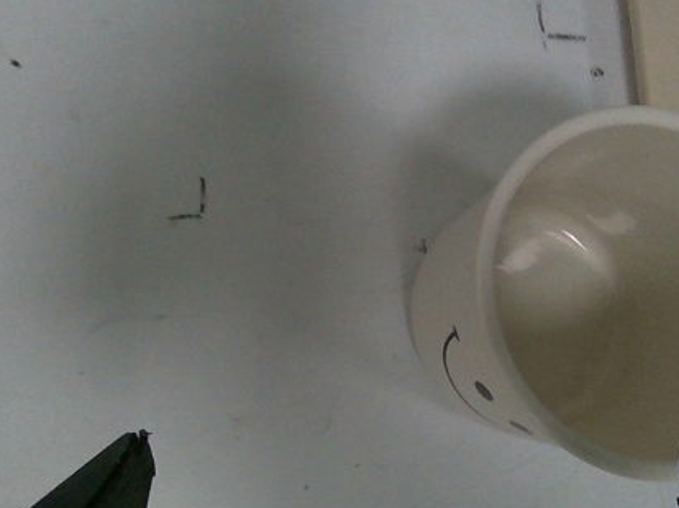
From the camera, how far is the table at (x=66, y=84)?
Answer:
23.3 centimeters
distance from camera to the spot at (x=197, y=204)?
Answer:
23.4 centimeters
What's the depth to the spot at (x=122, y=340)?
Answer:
22.1 centimeters
